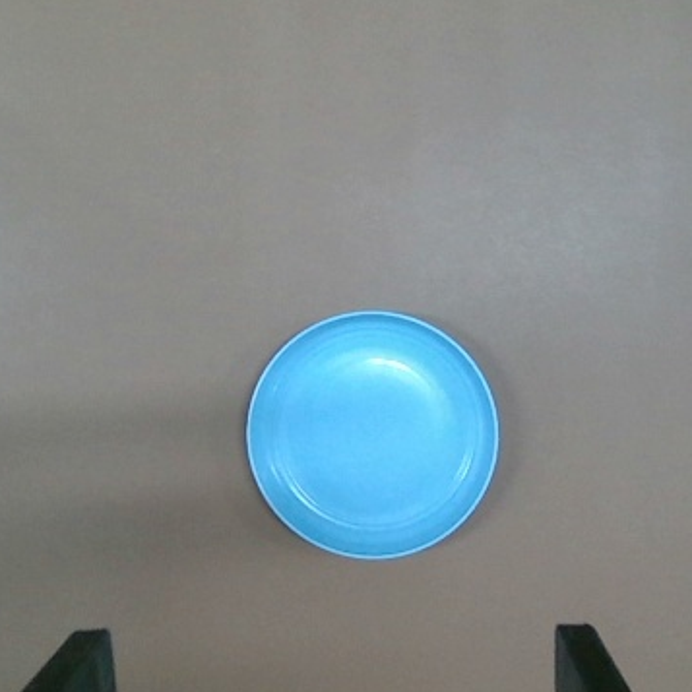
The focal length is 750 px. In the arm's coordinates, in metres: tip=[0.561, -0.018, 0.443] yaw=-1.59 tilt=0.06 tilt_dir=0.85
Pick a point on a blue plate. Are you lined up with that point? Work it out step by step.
Blue plate: at (371, 413)
Going straight down, the gripper lands at: (393, 395)
Gap right in the picture: about -0.018 m
Gap up in the picture: about -0.014 m
Picture right, in the arm's axes = (cos(yaw), sin(yaw)) = (cos(-1.59), sin(-1.59)) = (-0.019, -1.000)
Picture up, in the arm's axes = (-sin(yaw), cos(yaw)) = (1.000, -0.019)
Move = gap right * picture right + gap up * picture up = -0.018 * (-0.019, -1.000) + (-0.014) * (1.000, -0.019) = (-0.014, 0.018) m
Goal = tip + move = (0.561, -0.018) + (-0.014, 0.018) = (0.547, 0.000) m
Length of the move = sqrt((-0.014)^2 + 0.018^2) = 0.023 m
Lined up (within 0.02 m)? 0.023 >= 0.02, so no
